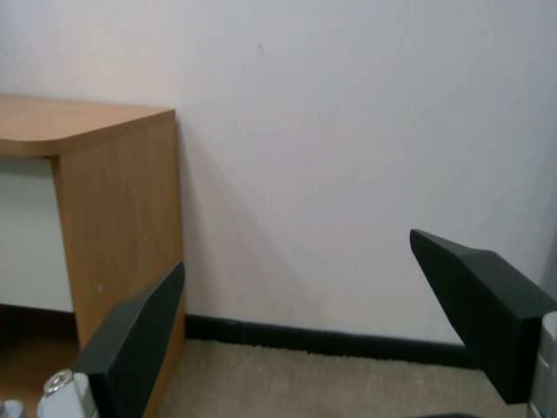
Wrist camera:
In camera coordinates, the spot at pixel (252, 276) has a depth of 27 inches.
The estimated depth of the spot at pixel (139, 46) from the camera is 22 inches.
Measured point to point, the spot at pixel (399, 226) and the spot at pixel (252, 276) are 14 inches apart.
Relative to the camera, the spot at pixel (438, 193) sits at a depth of 24 inches.
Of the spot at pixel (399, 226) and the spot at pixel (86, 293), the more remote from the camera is the spot at pixel (399, 226).
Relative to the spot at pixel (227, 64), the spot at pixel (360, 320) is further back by 5 inches.
